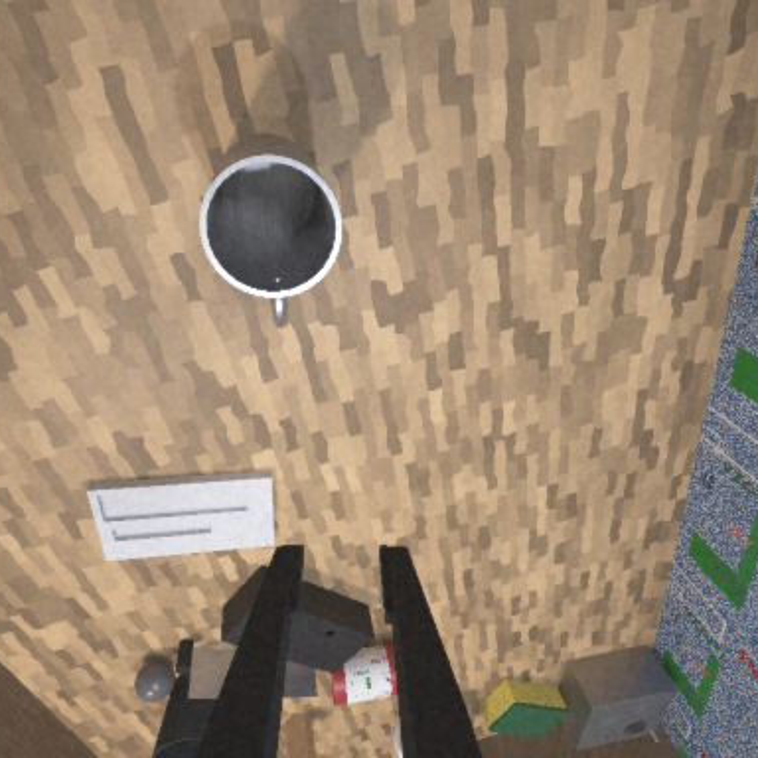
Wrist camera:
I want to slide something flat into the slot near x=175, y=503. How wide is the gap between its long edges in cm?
3
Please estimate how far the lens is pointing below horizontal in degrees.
57
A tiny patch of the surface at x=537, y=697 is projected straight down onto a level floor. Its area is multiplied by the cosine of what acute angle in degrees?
88
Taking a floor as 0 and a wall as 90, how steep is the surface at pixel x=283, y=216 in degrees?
0
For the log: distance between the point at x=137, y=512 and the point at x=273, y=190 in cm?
31
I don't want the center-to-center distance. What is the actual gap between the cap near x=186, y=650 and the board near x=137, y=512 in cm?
15
